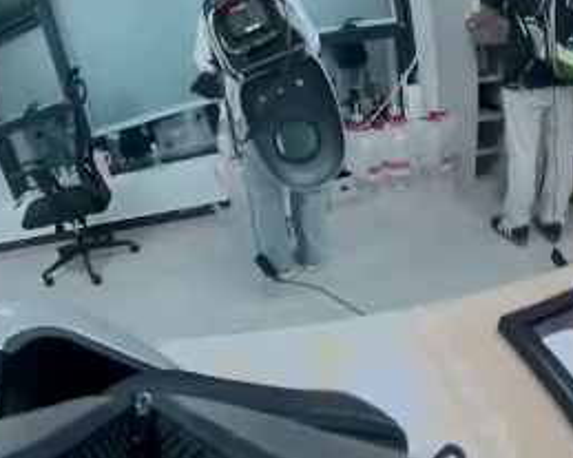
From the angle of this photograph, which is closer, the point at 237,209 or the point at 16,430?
the point at 16,430

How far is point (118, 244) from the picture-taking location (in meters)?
1.96

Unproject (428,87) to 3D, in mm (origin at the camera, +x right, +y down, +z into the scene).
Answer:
(1034, -957, 2362)

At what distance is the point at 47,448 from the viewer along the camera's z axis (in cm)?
5.2

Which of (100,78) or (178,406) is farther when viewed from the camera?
(100,78)

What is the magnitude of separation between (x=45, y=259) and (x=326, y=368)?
2.39 meters

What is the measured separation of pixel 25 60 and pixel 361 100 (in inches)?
103.98

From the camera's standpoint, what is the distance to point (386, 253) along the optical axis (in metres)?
1.76

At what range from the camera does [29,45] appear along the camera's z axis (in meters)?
1.84

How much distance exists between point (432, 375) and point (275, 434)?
0.21 meters

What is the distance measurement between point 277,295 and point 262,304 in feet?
0.30

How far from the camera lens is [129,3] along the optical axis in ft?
6.38

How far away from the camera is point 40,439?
0.05m

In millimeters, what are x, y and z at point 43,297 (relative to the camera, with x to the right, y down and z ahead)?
(-1376, 421, 1555)

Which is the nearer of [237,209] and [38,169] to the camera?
[38,169]

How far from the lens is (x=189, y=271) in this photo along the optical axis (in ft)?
5.78

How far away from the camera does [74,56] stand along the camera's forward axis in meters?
1.99

